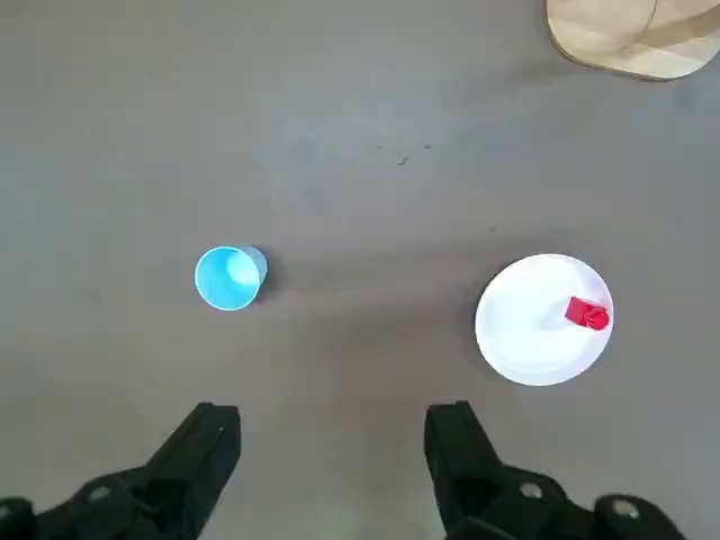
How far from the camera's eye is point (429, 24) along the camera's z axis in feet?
1.71

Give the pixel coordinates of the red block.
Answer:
(586,315)

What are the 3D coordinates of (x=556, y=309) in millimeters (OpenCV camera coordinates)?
(258, 47, 579)

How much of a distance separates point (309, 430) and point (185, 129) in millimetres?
446

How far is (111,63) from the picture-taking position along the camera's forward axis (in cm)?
53.5

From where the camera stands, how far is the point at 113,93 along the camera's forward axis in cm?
54.2

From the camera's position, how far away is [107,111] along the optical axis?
1.795 ft

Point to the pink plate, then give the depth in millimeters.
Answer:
(530,325), 584 millimeters

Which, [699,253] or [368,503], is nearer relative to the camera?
[699,253]

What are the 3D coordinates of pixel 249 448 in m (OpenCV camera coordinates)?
(-0.169, 0.258, 0.642)

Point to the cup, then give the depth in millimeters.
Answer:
(231,277), 565 millimeters

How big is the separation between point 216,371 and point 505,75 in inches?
21.59

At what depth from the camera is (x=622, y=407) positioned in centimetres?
61.9

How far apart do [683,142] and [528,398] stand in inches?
15.37

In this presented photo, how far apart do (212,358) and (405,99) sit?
1.427 ft

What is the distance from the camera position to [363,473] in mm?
648

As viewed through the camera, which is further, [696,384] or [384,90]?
[696,384]

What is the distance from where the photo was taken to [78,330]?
0.61 metres

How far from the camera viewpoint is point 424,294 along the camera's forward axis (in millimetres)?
589

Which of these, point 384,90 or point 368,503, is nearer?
point 384,90
